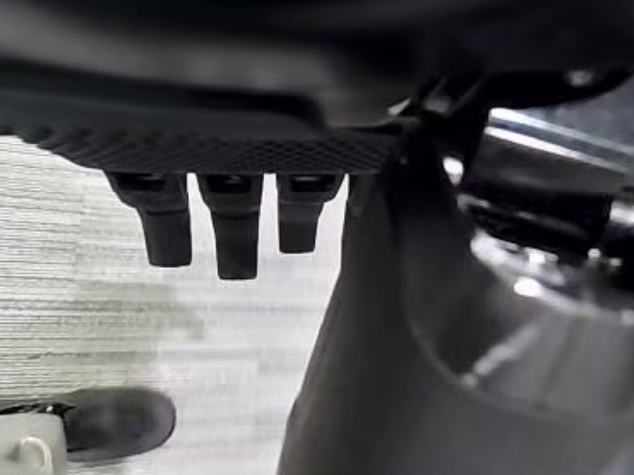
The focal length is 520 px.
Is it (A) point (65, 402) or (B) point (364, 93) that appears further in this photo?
(A) point (65, 402)

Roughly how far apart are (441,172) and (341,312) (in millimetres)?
26

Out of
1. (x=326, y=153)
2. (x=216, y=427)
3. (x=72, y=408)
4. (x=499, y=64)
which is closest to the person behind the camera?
(x=499, y=64)

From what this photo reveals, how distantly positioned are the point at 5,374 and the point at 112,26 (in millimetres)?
582

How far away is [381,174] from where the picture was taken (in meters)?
0.072

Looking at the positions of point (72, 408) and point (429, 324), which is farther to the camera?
point (72, 408)

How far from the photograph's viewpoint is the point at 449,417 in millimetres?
61

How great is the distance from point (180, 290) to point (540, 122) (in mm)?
580

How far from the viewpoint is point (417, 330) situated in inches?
2.38

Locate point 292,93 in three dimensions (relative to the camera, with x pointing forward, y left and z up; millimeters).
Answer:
(60, 3, 17)

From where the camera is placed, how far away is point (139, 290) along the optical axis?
0.587 metres

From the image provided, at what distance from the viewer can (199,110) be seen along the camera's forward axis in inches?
2.54

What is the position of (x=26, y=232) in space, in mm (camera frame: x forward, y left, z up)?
(557, 313, 6)

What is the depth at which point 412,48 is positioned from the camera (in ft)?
0.172

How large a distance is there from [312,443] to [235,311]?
54.7cm

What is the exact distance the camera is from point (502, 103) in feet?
0.188

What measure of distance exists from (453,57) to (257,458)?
0.616 metres

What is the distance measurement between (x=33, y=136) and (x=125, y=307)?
54.1 centimetres

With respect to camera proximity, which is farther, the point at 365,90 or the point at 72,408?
the point at 72,408

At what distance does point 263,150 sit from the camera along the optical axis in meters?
0.081

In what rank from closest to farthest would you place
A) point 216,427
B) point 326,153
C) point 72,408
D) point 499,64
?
point 499,64, point 326,153, point 72,408, point 216,427

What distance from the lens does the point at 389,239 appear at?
0.217 ft

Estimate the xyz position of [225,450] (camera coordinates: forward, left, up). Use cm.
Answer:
(59.0, 10.3, -23.9)
